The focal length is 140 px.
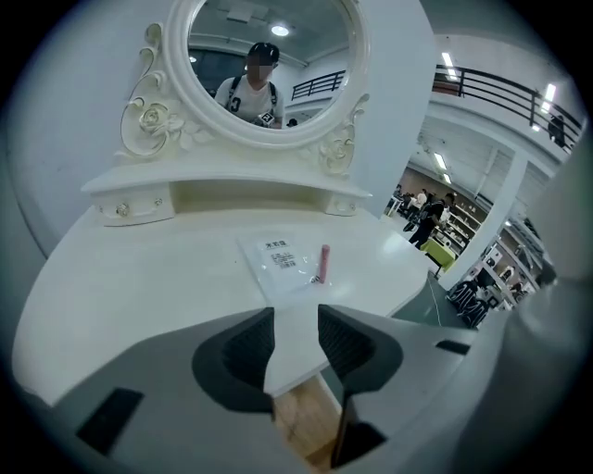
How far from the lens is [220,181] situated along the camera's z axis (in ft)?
1.03

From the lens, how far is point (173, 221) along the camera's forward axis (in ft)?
0.72

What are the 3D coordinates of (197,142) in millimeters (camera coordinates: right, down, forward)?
(-219, -217, 240)

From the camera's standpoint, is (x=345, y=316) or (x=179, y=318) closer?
(x=345, y=316)

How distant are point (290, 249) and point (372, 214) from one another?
801 millimetres

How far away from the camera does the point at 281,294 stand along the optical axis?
0.548 feet

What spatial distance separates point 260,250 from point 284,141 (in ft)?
0.97

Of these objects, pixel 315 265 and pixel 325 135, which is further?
pixel 325 135

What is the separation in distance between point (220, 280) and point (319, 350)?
0.14 meters

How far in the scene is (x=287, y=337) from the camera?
12.7 centimetres

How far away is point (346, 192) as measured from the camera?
0.38 m

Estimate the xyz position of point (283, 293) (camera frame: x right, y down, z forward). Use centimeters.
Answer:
(-1.4, 6.9, 16.9)

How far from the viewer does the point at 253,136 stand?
0.924 ft

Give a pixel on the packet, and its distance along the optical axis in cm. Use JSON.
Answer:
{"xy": [277, 264], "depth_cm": 19.6}

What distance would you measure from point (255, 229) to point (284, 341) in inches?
7.87

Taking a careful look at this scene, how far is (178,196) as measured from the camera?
0.26 metres

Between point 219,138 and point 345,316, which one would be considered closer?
point 345,316

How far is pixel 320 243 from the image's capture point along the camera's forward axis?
0.926ft
